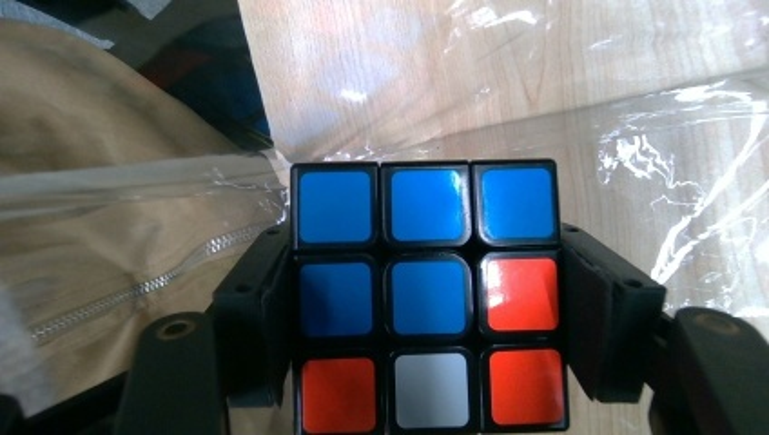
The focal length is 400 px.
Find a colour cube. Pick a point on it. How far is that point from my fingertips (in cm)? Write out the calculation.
Where the fingertips would meet: pixel (414, 247), depth ~ 11.2 cm
Colour cube: pixel (425, 238), depth ~ 8.7 cm
Forward = object depth - fingertip depth = 8.7 - 11.2 = -2.5 cm
Right of the fingertips ~ 0.0 cm
Down from the fingertips ~ -0.4 cm
Total distance = sqrt(forward**2 + right**2 + down**2) = sqrt((-2.5)**2 + 0.0**2 + (-0.4)**2) = 2.5 cm
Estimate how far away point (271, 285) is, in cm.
7.3
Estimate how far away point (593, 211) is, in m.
0.17
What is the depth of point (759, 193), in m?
0.16
